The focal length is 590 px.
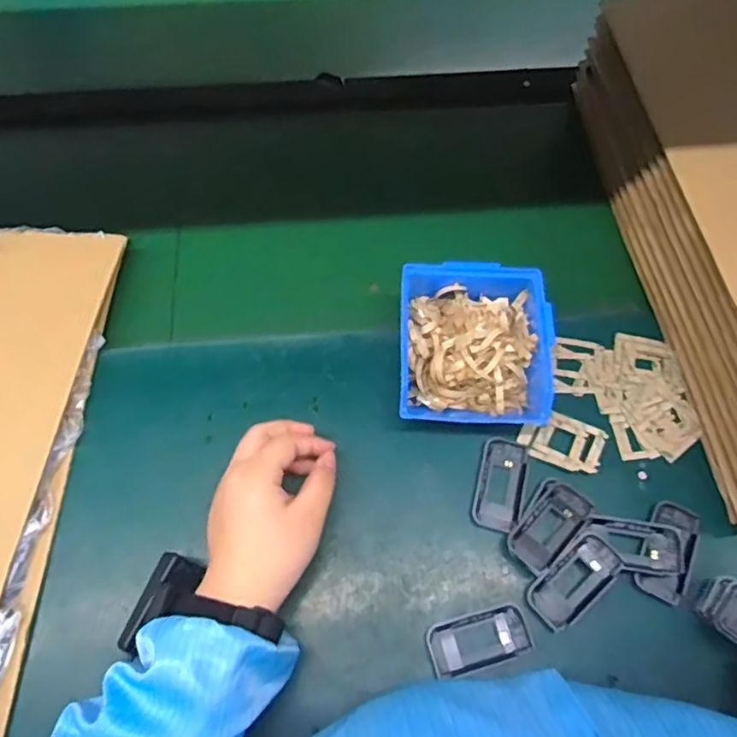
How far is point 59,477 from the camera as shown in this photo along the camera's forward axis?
0.489 meters

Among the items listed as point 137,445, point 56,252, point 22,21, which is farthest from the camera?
point 22,21

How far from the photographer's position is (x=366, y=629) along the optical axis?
17.71 inches

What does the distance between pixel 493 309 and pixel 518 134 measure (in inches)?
13.56

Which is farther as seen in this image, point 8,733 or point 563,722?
point 8,733

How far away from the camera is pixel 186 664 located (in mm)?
347

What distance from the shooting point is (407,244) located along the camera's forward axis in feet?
2.009

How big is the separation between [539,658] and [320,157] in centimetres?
62.8

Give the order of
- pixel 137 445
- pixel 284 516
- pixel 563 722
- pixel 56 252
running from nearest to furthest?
pixel 563 722
pixel 284 516
pixel 137 445
pixel 56 252

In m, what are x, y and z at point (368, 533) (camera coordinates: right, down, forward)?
(0.000, 0.134, 0.482)

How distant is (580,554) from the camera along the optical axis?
462mm

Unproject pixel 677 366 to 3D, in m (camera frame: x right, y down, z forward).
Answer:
(0.279, -0.002, 0.535)

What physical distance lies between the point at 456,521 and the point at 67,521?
0.314 metres

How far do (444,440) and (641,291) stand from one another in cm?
25.7

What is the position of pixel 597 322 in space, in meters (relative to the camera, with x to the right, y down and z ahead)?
(0.220, -0.044, 0.571)

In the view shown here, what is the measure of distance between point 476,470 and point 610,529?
4.46 inches

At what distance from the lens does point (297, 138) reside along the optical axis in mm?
767

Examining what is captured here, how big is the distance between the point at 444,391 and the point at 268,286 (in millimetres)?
208

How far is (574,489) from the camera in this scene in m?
0.486

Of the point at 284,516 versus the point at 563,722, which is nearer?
the point at 563,722

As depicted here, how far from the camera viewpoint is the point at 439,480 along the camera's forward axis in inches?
19.59

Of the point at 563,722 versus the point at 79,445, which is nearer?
the point at 563,722

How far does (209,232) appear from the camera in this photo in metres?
0.611
